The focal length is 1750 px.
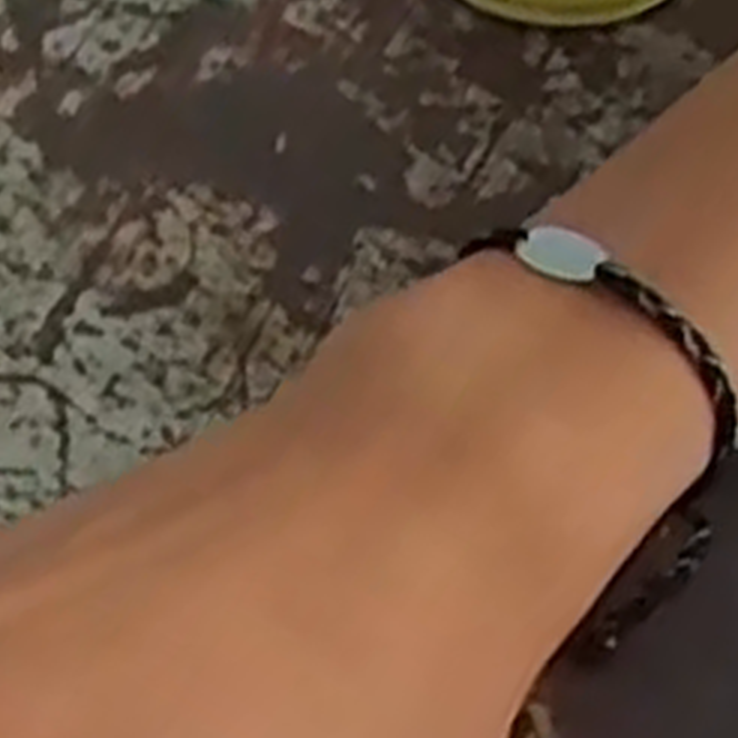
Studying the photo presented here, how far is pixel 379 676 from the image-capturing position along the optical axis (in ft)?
0.717

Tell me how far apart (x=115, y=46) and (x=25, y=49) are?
0.018m

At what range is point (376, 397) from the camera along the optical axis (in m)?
0.240

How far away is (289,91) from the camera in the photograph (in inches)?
13.56

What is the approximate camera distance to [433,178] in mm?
330

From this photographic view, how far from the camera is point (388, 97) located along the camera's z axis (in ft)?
1.124

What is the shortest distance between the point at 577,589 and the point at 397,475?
0.029 meters

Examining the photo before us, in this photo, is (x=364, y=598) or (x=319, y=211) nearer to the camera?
(x=364, y=598)

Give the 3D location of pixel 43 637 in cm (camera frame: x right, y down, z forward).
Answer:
(-4.0, 3.3, 21.4)

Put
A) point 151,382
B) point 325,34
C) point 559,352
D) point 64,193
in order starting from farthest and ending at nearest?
point 325,34, point 64,193, point 151,382, point 559,352

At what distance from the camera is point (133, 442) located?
0.287m

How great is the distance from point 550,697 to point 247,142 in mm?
130

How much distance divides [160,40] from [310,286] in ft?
0.245

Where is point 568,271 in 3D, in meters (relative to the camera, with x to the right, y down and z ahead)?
(0.029, -0.014, 0.256)

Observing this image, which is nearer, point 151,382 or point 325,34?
point 151,382

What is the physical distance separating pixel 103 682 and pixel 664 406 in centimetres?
8.8

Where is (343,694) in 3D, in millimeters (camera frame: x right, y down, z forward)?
(-3, 40, 215)

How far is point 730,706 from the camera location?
0.854 ft

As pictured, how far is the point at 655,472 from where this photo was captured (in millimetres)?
244

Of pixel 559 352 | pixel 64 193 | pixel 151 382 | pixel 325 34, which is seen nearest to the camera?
pixel 559 352

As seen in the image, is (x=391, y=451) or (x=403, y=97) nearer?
(x=391, y=451)

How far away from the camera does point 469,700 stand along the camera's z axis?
0.747 ft
